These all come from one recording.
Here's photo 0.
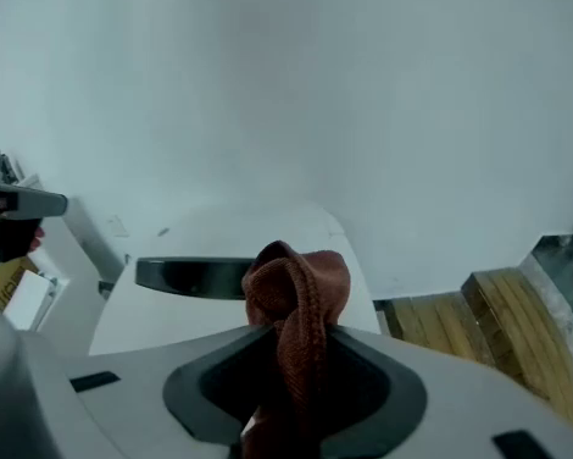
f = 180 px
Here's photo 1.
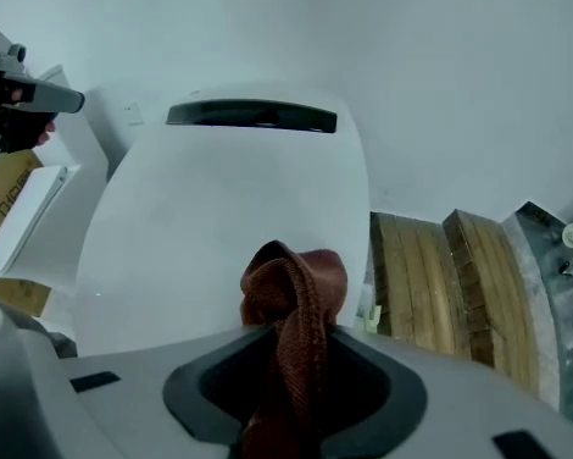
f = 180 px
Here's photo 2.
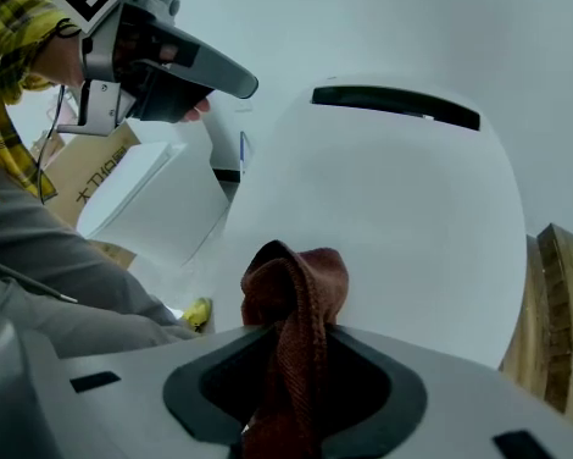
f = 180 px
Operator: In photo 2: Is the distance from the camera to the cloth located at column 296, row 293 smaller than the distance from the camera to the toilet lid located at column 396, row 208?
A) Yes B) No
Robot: A)
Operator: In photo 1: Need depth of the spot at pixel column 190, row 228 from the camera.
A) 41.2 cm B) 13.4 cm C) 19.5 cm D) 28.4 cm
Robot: C)
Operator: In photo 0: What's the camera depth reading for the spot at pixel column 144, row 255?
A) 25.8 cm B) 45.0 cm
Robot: A)
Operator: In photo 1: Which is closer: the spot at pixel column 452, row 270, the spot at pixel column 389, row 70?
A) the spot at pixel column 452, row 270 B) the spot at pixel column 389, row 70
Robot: B)
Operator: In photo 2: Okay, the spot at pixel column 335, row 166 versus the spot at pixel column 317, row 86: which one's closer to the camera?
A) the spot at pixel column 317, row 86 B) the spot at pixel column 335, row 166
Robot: B)
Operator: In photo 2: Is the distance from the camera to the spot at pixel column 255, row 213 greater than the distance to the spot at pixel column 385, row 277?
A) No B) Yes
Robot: B)
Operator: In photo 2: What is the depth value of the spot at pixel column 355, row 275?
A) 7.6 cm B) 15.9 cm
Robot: B)
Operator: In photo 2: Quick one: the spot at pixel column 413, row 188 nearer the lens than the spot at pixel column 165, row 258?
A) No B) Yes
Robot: B)
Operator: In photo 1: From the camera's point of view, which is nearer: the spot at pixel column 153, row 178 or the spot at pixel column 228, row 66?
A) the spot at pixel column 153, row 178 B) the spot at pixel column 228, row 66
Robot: A)
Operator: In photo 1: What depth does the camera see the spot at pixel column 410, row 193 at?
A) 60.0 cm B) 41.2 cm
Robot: A)
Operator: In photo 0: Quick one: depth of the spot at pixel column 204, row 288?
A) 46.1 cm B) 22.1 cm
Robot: B)
